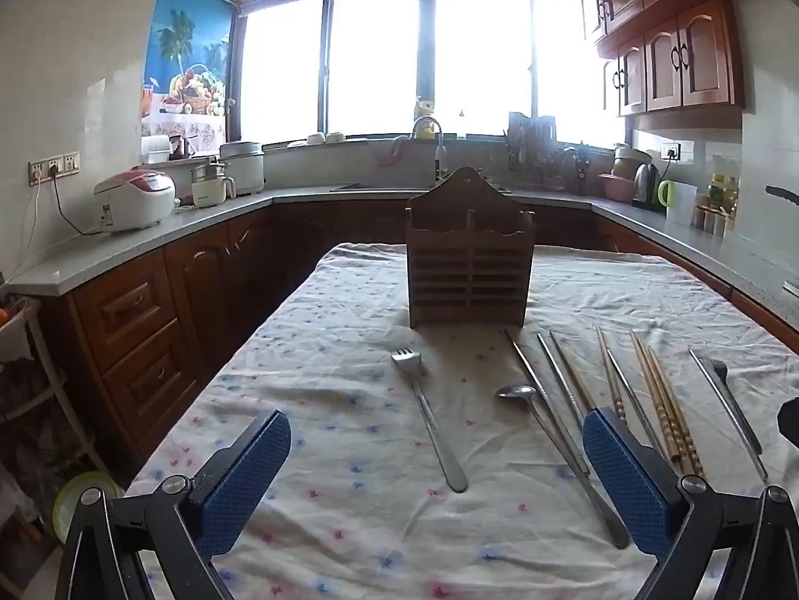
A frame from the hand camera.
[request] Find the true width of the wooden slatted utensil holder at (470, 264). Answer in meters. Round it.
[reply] 0.15 m.
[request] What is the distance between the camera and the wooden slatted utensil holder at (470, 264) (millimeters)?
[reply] 395 mm.
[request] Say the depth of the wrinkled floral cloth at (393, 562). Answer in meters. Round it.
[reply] 0.16 m.
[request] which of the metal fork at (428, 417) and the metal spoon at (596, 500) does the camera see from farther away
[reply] The metal fork.
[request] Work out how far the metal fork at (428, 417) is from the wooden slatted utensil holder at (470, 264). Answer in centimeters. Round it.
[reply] 19 cm.
